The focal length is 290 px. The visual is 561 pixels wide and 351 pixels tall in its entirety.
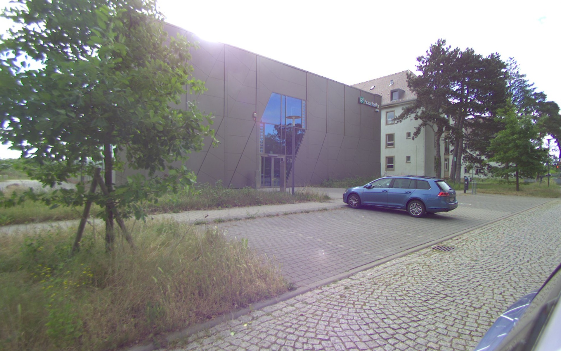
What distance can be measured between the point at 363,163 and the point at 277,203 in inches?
804

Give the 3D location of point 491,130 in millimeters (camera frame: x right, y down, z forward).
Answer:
(24869, -4604, 33640)

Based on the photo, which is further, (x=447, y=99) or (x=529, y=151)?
(x=447, y=99)

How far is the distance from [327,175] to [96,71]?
25.3 meters

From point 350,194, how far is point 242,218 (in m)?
5.85

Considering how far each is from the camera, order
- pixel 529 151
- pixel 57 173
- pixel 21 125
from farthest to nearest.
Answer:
pixel 529 151, pixel 57 173, pixel 21 125

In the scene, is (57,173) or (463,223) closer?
(57,173)

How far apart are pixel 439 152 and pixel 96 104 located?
134 ft

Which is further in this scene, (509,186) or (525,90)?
(525,90)

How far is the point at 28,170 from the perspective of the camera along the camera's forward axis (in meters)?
4.86

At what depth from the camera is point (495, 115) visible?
106 feet

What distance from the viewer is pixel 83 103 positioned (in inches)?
143

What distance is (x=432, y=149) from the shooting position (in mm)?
42599

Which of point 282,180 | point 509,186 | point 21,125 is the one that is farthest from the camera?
point 509,186

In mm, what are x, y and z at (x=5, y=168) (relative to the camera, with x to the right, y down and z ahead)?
(-4320, -48, 4620)

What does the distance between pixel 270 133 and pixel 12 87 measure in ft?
154

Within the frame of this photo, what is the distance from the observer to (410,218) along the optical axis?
33.7 feet

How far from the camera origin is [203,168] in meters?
19.1

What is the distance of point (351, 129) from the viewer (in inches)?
1170

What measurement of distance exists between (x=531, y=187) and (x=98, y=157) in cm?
3645

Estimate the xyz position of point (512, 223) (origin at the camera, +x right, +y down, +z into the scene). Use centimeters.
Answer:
(753, 160, 929)

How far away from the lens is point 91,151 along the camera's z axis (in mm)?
5430

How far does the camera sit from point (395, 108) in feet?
146
